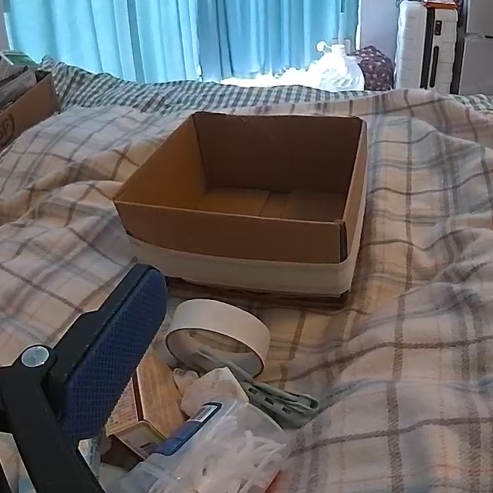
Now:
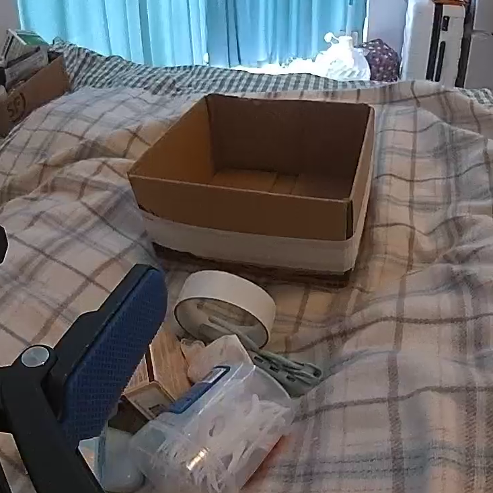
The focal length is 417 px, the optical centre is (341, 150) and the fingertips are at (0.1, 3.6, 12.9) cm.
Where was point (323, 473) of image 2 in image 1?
out of view
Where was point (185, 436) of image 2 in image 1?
[175, 480]
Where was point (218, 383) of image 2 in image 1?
[210, 421]
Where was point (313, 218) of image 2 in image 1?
[305, 241]
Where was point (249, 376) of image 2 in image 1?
[242, 412]
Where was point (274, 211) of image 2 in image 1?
[265, 235]
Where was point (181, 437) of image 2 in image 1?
[171, 481]
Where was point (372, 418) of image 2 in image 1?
[371, 452]
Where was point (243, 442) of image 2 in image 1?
[238, 480]
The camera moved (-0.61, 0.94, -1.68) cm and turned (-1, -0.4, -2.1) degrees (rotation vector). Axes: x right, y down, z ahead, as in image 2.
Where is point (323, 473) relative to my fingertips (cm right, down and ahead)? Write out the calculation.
Match in image 1: out of view, so can't triangulate
Depth by eye ~ 17.1 cm
Right of the camera ~ -1.0 cm
Down from the camera ~ 17.1 cm
From the fingertips = (right, down, depth) - fingertips = (-1.0, 17.1, 17.1) - (0.1, 3.6, 12.9) = (-1.1, 13.5, 4.2) cm
Would closing now pinch that exact spot? no
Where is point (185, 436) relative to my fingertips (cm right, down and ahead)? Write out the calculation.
Match in image 1: (175, 480)
Lens distortion: too large to triangulate
Depth by eye ~ 16.8 cm
Right of the camera ~ -8.1 cm
Down from the camera ~ 15.0 cm
From the fingertips = (right, down, depth) - fingertips = (-8.1, 15.0, 16.8) - (0.1, 3.6, 12.9) = (-8.2, 11.4, 3.9) cm
Would closing now pinch that exact spot? no
